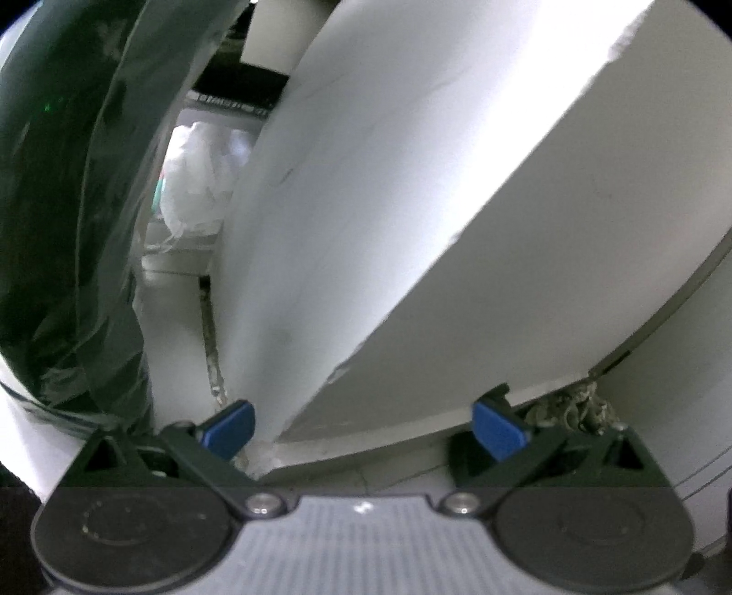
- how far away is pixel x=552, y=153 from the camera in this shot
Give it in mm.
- It's 100 millimeters away.
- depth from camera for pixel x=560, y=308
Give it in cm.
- It's about 24 centimeters away.
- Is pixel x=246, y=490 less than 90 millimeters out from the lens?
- yep
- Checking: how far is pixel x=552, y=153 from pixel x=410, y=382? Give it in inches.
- Somewhere around 7 inches.
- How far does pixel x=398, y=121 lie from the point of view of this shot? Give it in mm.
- 144 millimeters from the camera.
